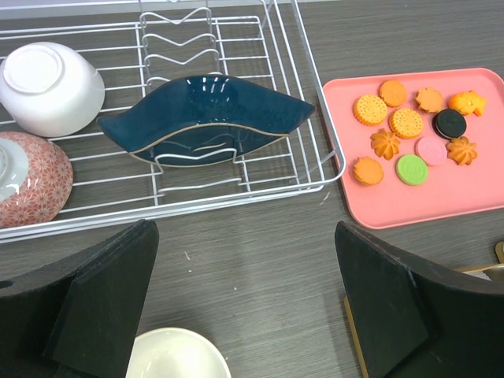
**Question:** Compared with the blue dish at pixel x=194, y=116, is the pink tray at pixel x=465, y=189 farther from the camera or closer to it?
**Answer:** farther

**Question:** Compared to the white bowl at pixel x=51, y=90, does the pink tray at pixel x=465, y=189 lie to the left or the right in this wrist-camera image?
**Answer:** right

**Question:** Horizontally in the photo, is the path from the pink tray at pixel x=465, y=189 to the blue dish at pixel x=194, y=116 to the right or to the left?
**Answer:** left

**Question:** To bring the patterned bowl at pixel x=35, y=167 to the blue dish at pixel x=194, y=116, should the robot move it toward the left or the right side of the image?
**Answer:** right

**Question:** If you start at the white bowl at pixel x=51, y=90 and move toward the patterned bowl at pixel x=35, y=167 in the picture, do you go down or up?
**Answer:** down

**Question:** The blue dish at pixel x=194, y=116 won't move. To reach it, does the pink tray at pixel x=465, y=189 go up or down in the image?
**Answer:** up

